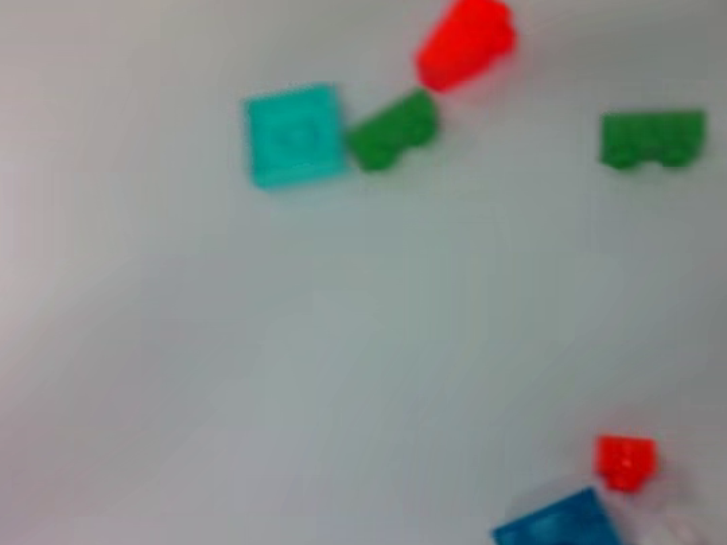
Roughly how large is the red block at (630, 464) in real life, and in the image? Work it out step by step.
Actual size ≈ 1.6 cm
Edge pixels: (596, 461), (656, 467)
Apparent size = sqrt((656 - 596)^2 + (467 - 461)^2) = 60 px
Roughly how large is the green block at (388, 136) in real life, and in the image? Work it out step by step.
Actual size ≈ 3.1 cm
Edge pixels: (356, 157), (435, 108)
Apparent size = sqrt((435 - 356)^2 + (157 - 108)^2) = 93 px
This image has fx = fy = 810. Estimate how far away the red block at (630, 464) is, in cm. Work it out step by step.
Depth = focal length * actual size / apparent size = 810 * 1.6 / 60 = 21.6 cm
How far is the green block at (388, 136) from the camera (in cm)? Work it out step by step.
Depth = focal length * actual size / apparent size = 810 * 3.1 / 93 = 27.0 cm
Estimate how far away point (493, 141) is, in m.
0.280
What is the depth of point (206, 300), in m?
0.278
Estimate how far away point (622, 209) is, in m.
0.266
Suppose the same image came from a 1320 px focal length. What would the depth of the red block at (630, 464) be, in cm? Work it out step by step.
Depth = focal length * actual size / apparent size = 1320 * 1.6 / 60 = 35.2 cm
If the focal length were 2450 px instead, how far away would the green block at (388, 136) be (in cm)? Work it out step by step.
Depth = focal length * actual size / apparent size = 2450 * 3.1 / 93 = 81.7 cm
